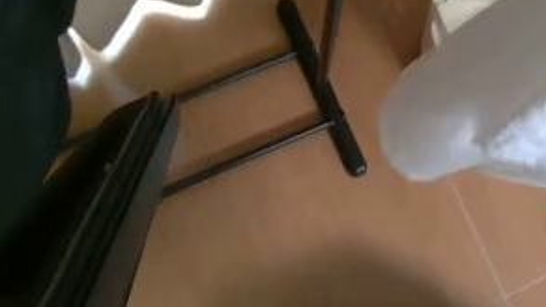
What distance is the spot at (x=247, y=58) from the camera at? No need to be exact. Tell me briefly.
The camera is 4 feet from the spot at (x=247, y=58).

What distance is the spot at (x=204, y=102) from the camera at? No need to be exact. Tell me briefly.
The camera is 4 feet from the spot at (x=204, y=102).

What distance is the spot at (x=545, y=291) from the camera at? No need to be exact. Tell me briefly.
The camera is 4 feet from the spot at (x=545, y=291).

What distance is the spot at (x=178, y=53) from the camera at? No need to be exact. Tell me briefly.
The camera is 4 feet from the spot at (x=178, y=53).

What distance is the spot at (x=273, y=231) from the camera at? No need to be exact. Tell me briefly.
The camera is 4 feet from the spot at (x=273, y=231).

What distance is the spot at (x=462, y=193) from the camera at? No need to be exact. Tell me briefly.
The camera is 4 feet from the spot at (x=462, y=193).

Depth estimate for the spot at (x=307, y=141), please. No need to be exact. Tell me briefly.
4 feet, roughly.

